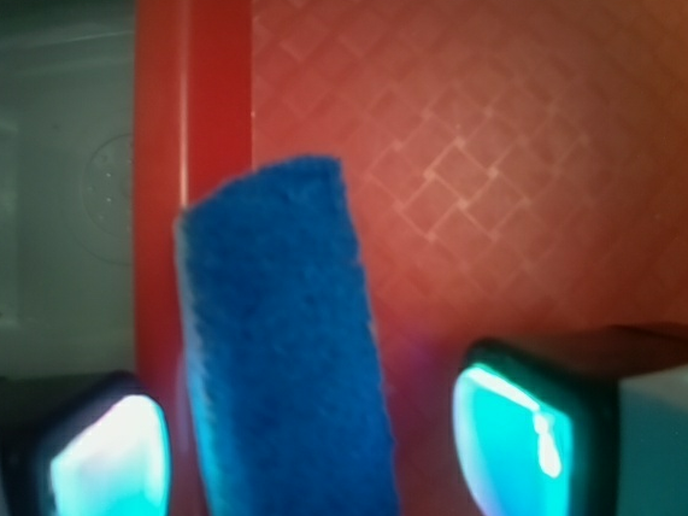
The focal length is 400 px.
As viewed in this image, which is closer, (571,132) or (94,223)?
(571,132)

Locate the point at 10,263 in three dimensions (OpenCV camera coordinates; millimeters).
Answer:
(-130, 2, 139)

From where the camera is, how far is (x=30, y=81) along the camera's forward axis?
0.138 meters

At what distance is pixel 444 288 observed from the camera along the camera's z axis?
0.243 feet

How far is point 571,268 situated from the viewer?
0.073m

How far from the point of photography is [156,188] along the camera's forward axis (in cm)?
6.0

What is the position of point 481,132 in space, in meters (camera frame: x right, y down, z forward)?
(0.025, -0.023, 0.074)

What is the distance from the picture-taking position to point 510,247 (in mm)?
74

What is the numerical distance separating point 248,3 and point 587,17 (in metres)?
0.065

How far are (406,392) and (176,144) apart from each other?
0.193ft

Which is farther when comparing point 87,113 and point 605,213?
point 87,113

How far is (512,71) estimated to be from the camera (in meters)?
0.074

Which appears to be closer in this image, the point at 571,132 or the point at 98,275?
the point at 571,132

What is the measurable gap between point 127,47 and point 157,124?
11.1cm

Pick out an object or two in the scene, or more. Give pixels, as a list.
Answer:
- blue sponge [284, 361]

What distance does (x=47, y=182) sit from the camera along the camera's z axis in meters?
0.140

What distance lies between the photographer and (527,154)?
7.3 cm

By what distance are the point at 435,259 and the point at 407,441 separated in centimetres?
3.4
